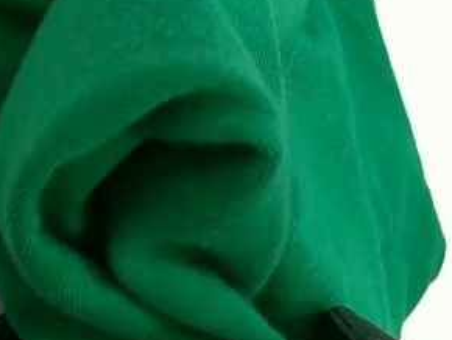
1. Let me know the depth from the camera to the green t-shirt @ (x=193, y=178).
3.9 inches
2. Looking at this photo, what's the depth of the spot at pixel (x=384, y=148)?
8.2 inches
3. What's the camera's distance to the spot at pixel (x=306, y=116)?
6.4 inches
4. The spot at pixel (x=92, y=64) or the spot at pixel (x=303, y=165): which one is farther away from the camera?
the spot at pixel (x=303, y=165)
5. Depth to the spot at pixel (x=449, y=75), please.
10.9 inches
